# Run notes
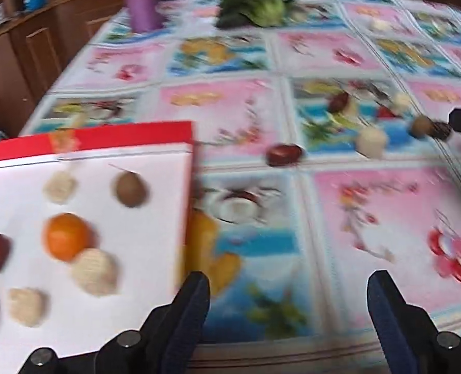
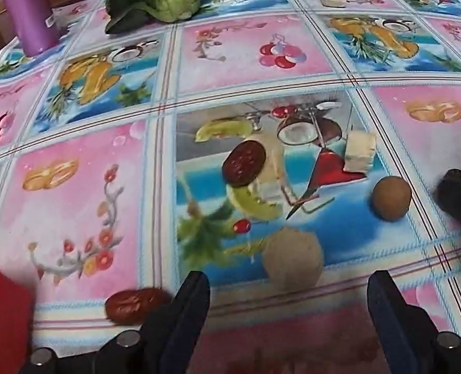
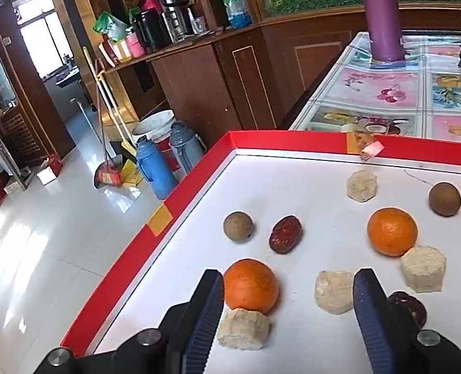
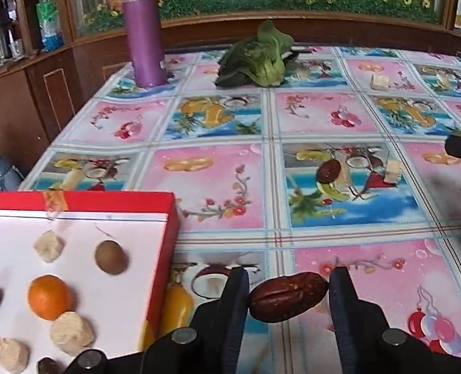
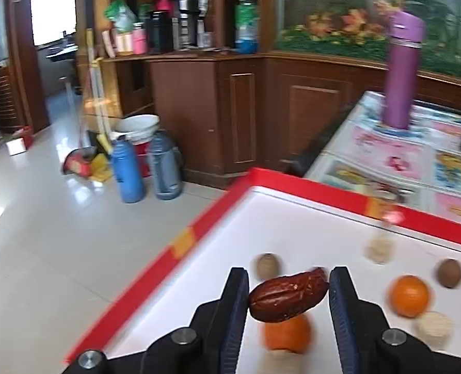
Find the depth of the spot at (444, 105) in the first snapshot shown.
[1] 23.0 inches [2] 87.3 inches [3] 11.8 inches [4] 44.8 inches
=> 3
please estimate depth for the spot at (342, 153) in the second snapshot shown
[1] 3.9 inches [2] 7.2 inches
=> 2
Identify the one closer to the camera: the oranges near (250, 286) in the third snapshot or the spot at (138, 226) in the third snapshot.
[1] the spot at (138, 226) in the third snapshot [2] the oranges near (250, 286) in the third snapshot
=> 2
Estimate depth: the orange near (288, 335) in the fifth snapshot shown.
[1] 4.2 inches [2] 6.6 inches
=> 2
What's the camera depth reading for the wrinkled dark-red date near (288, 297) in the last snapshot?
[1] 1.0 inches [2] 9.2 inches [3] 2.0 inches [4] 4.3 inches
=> 4
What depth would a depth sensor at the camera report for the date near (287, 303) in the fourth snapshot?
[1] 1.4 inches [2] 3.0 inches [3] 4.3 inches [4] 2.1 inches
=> 3
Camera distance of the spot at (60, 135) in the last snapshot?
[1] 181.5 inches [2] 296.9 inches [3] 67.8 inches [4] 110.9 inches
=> 4
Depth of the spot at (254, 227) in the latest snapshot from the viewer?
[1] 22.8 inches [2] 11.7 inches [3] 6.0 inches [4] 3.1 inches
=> 2
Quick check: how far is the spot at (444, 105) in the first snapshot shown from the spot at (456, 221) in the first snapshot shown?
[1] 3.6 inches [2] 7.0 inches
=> 2
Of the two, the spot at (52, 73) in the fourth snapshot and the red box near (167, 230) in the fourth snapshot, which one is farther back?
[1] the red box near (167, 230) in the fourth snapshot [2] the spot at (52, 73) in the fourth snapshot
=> 2
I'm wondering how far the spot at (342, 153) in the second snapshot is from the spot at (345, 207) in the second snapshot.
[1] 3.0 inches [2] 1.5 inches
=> 2
